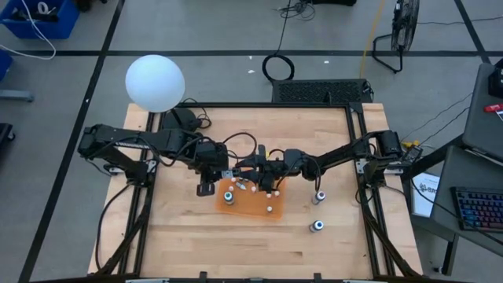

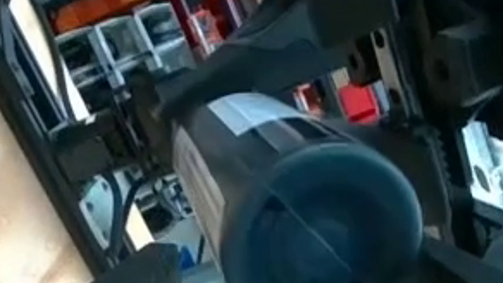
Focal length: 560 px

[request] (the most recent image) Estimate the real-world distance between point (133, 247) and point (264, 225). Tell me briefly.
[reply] roughly 49.6 cm
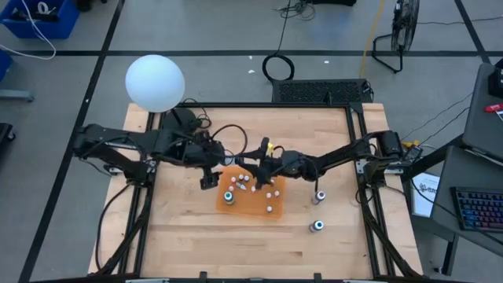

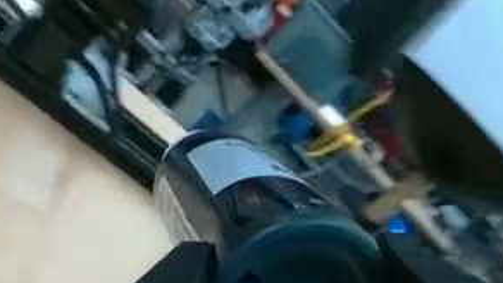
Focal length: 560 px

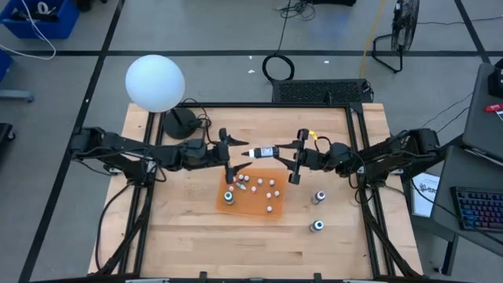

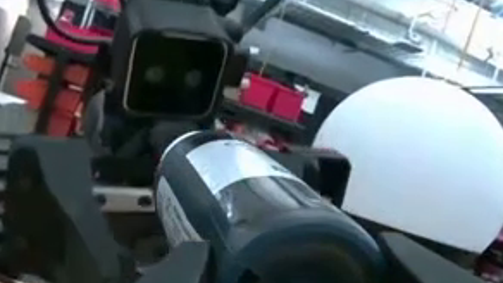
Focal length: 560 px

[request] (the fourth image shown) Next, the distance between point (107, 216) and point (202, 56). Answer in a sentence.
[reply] They're about 175.7 cm apart.
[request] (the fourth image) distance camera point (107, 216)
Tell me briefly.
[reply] 43.4 cm or so.
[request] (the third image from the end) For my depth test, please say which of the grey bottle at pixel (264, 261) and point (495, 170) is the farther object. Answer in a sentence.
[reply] Point (495, 170) is more distant.
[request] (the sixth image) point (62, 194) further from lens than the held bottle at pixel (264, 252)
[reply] Yes.
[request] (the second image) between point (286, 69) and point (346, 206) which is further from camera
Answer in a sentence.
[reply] That's point (286, 69).
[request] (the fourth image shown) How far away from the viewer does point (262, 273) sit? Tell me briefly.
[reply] Close to 9.9 cm.
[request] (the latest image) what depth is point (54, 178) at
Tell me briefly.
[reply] Estimated at 19.6 cm.
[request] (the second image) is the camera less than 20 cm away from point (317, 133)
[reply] Yes.
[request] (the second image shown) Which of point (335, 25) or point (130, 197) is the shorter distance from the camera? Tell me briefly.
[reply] Point (335, 25), by the look of it.
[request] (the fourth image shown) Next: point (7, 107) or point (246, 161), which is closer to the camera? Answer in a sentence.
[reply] It looks like point (246, 161) is nearer.
